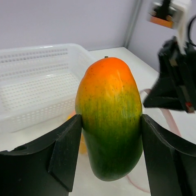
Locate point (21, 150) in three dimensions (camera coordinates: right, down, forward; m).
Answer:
(-0.033, 0.023, 0.071)

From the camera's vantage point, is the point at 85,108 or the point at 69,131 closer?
the point at 69,131

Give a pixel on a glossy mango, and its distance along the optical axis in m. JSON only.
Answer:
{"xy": [108, 114], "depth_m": 0.130}

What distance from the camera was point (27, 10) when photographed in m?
0.57

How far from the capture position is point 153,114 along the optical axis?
55.1 cm

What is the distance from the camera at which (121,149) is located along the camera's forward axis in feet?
0.44

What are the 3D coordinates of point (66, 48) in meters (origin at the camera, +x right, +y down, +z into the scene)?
(-0.114, -0.182, 0.596)

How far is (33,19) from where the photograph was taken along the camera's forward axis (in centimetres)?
60.1

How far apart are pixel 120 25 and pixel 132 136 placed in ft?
2.75

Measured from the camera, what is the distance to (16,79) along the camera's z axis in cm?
54.8

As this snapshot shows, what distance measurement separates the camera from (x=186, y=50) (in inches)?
7.57

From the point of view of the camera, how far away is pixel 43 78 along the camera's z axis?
588 mm

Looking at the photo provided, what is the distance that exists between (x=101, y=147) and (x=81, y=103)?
4.1cm

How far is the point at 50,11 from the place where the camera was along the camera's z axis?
61.3cm

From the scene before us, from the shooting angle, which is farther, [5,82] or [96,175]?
[5,82]

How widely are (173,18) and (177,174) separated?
0.17 metres

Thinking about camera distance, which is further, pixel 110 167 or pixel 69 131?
pixel 110 167

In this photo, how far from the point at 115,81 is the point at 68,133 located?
58mm
